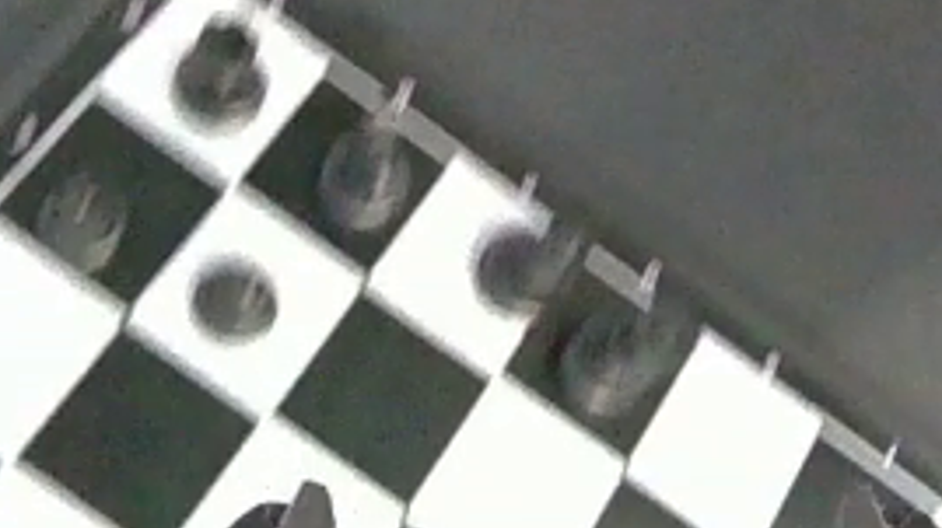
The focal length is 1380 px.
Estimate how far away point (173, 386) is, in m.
0.25
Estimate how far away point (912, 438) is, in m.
0.29
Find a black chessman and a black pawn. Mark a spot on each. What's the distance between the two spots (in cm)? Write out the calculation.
Black chessman: at (621, 354), depth ~ 27.3 cm
Black pawn: at (215, 78), depth ~ 26.4 cm
Difference in the image plane ~ 9.6 cm
Depth difference = 27.3 - 26.4 = 0.9 cm
Straight-line distance = sqrt(difference in the image plane**2 + depth difference**2) = sqrt(9.6**2 + 0.9**2) = 9.6 cm
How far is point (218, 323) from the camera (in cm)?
25.2
